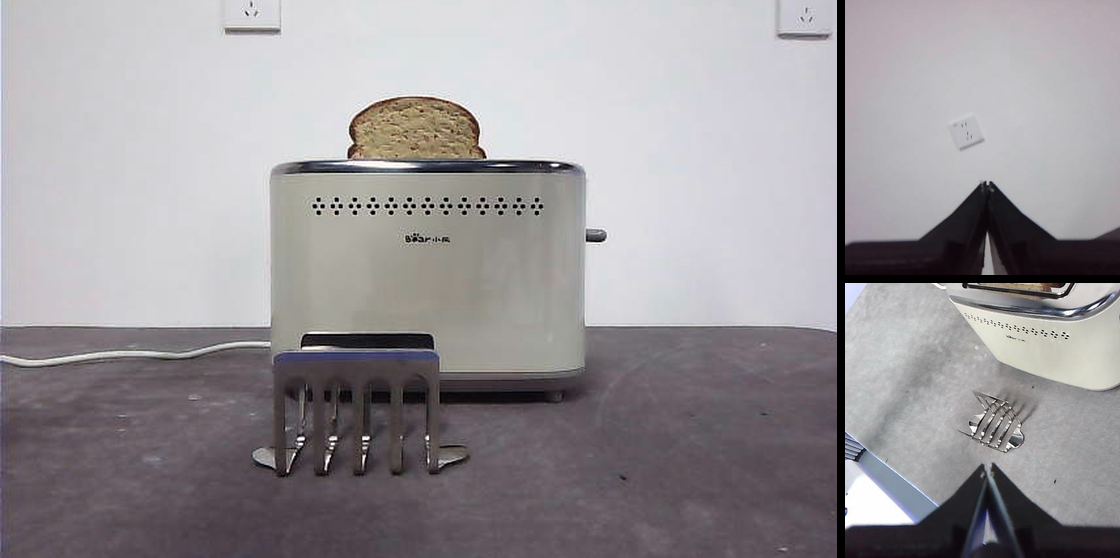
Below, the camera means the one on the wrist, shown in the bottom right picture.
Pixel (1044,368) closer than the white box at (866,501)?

yep

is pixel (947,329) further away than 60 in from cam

nope

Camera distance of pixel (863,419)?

about 26.6 in

